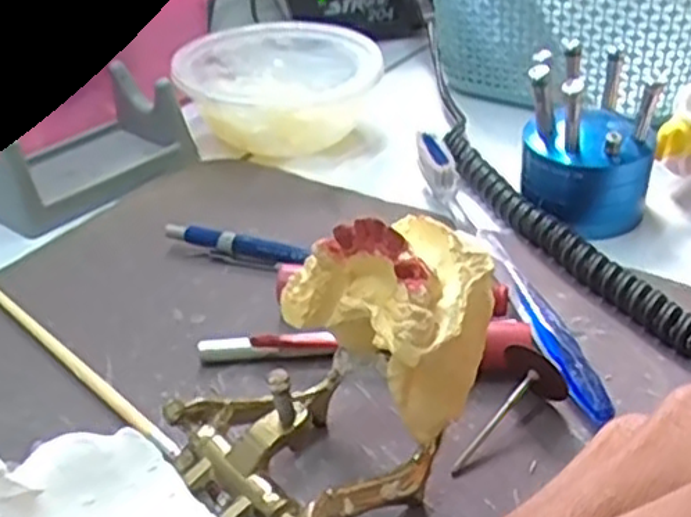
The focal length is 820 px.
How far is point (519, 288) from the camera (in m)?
0.325
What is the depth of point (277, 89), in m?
0.413
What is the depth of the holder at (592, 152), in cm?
36.4
